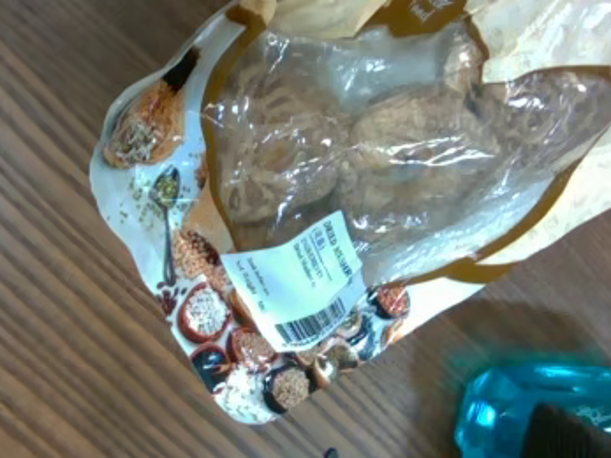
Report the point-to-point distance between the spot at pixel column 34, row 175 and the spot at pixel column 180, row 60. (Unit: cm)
about 6.7 cm
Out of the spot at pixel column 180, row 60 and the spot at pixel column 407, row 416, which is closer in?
the spot at pixel column 180, row 60
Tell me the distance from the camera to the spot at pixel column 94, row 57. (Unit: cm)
about 16.8 cm
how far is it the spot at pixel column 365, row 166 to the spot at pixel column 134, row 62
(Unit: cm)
about 7.7 cm
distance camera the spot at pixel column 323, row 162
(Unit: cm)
about 15.5 cm
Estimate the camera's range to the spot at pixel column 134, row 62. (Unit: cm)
about 17.1 cm
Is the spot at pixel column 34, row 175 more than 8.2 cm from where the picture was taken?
yes
